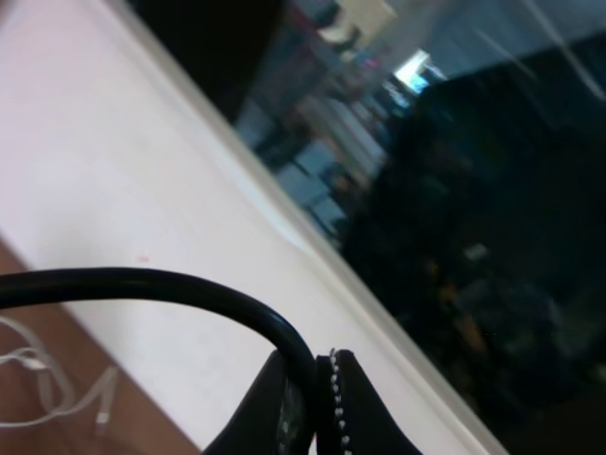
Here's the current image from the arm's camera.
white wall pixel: [159, 164]
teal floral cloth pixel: Teal floral cloth not visible
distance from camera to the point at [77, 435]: 540 mm
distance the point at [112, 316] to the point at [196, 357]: 144 mm
